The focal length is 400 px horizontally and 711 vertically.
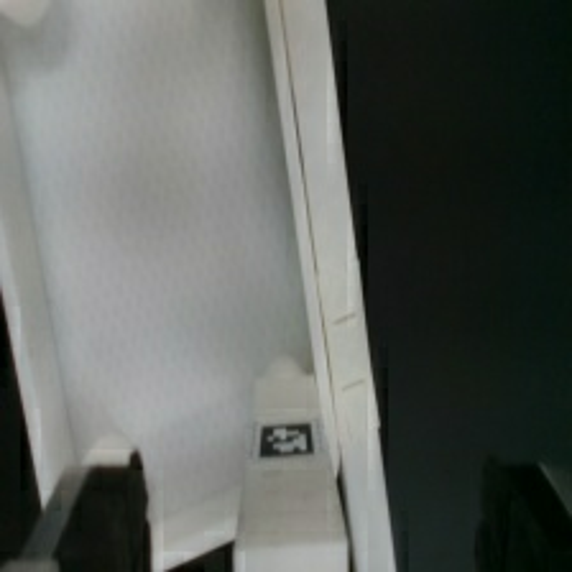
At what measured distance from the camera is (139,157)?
0.733 feet

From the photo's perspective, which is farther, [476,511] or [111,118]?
[476,511]

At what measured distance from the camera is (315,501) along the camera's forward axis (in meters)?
0.13

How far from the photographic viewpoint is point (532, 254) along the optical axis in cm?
23.9

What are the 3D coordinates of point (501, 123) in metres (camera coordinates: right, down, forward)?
(0.122, -0.051, 0.233)

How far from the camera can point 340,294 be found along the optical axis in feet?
0.69

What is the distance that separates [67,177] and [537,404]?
28.3 cm

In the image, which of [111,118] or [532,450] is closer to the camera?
[111,118]

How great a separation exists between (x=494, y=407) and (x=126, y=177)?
0.23m

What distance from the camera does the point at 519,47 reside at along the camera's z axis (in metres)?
0.23

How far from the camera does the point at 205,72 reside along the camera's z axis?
0.730ft

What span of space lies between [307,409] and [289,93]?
0.289 feet

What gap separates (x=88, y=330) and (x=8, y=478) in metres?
0.07

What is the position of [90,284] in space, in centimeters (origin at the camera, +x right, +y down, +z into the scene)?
(-11.2, 0.1, 22.7)

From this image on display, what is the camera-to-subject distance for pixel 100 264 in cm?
22.6

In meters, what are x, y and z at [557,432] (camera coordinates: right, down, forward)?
(0.164, 0.052, 0.247)

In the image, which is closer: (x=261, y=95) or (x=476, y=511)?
(x=261, y=95)

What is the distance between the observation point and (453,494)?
24.6 cm

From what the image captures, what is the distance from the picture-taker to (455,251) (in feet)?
0.78

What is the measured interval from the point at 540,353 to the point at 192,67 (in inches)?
8.81

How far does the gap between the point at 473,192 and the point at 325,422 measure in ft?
0.38
